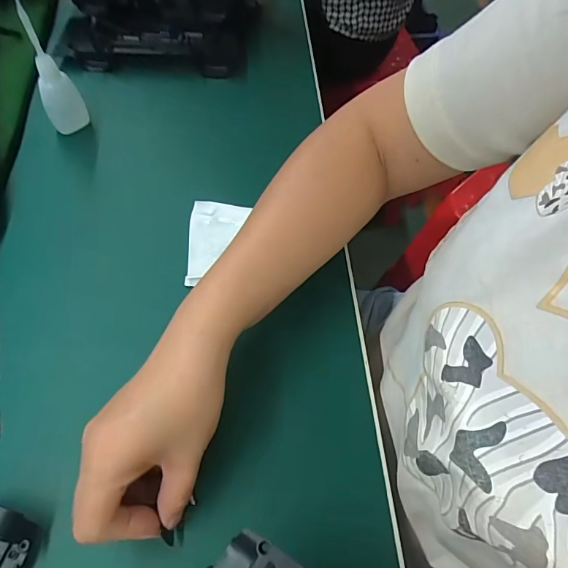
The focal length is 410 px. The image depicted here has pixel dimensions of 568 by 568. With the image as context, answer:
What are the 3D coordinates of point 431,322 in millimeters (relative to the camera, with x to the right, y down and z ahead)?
(81, 22, 229)

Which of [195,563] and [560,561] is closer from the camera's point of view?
[560,561]

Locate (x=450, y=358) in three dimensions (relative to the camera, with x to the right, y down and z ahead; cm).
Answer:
(8.4, 3.8, 21.1)

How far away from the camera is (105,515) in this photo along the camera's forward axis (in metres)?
0.188

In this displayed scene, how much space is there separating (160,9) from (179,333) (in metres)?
0.424

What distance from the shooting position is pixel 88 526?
0.186 meters

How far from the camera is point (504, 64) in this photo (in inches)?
8.50

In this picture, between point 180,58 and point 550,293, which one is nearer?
point 550,293

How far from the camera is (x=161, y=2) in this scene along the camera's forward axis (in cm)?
46.0

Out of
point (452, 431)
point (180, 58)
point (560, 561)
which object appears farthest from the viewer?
point (180, 58)

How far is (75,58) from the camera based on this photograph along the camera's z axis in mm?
437

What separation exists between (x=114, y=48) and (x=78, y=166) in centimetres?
13.1

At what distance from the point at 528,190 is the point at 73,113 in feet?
1.244

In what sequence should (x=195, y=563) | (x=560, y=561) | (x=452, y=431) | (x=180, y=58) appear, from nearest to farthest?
1. (x=560, y=561)
2. (x=452, y=431)
3. (x=195, y=563)
4. (x=180, y=58)

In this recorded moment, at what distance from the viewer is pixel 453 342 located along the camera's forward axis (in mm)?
211

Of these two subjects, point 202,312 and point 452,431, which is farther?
point 202,312

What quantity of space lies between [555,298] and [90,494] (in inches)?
9.05

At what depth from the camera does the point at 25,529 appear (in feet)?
0.704

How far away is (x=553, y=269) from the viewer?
0.183 m

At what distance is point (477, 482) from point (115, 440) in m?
0.170

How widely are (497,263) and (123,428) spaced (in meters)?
0.192

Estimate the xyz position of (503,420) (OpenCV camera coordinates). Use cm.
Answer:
(9.8, 6.2, 18.6)

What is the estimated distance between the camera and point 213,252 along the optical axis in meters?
0.334
